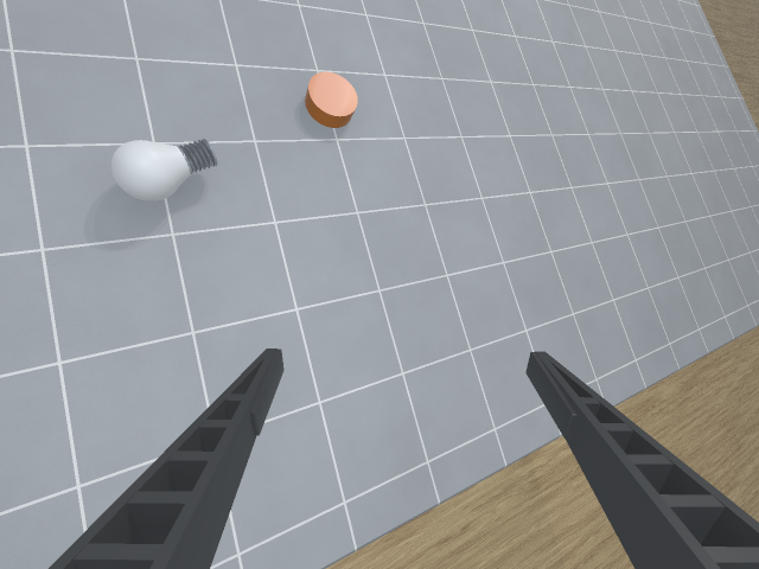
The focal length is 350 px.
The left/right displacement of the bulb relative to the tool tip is 0.107 m to the left.
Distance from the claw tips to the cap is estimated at 0.177 m.
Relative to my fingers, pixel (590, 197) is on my right.
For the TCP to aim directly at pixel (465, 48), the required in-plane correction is 0.064 m to the right and 0.127 m up.
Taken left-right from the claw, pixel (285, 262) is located 0.060 m to the left.
